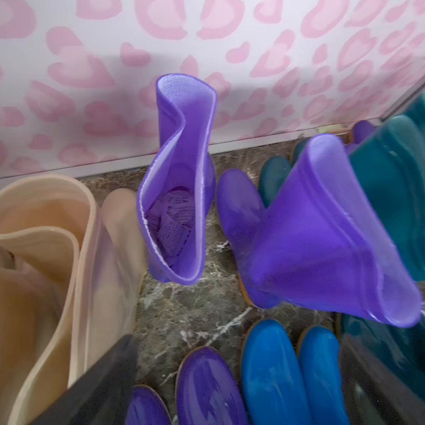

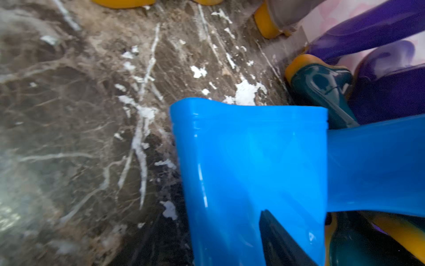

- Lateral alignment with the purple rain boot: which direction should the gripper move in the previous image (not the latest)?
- right
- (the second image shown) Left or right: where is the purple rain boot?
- right
